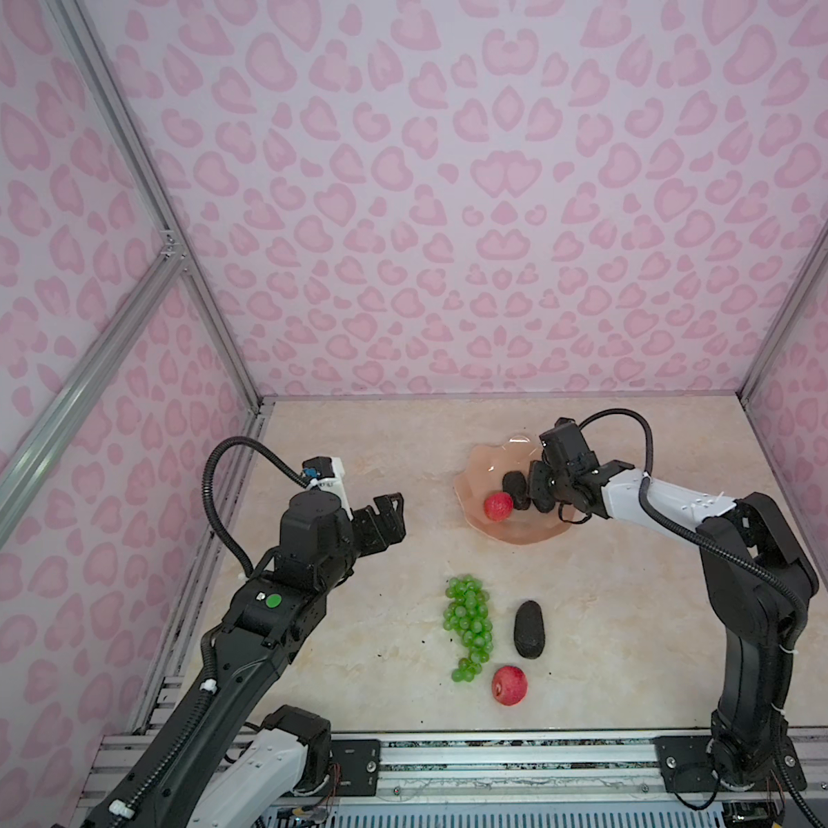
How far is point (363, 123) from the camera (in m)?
0.832
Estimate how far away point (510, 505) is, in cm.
98.4
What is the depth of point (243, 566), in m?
0.575
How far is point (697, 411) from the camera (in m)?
1.212
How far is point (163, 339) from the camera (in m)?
0.939
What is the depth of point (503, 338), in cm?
114.5
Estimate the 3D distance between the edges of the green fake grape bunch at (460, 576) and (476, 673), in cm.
15.5
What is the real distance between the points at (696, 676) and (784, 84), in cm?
93.3
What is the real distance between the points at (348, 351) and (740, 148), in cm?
83.9
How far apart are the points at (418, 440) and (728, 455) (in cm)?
68.3
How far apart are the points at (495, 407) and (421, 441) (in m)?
0.195
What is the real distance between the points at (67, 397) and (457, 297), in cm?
68.1
